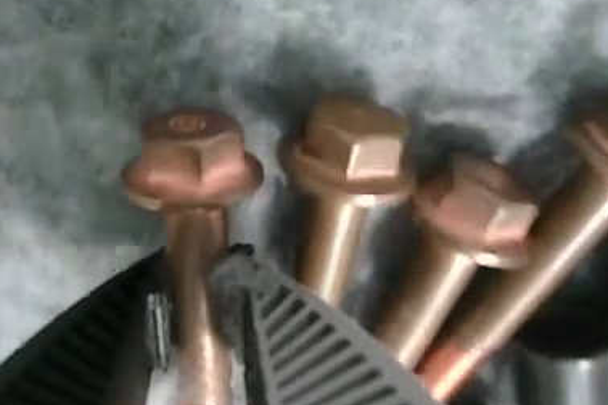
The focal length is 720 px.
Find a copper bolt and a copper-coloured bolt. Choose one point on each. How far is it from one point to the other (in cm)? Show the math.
Copper bolt: at (473, 212), depth ≈ 10.6 cm
Copper-coloured bolt: at (349, 164), depth ≈ 10.3 cm
Offset across the image ≈ 2.0 cm
Depth offset = 10.6 - 10.3 = 0.3 cm
Distance = sqrt(offset across the image^2 + depth offset^2) = sqrt(2.0^2 + 0.3^2) = 2.0 cm
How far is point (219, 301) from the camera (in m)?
0.111
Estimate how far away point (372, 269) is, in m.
0.125
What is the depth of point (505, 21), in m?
0.106
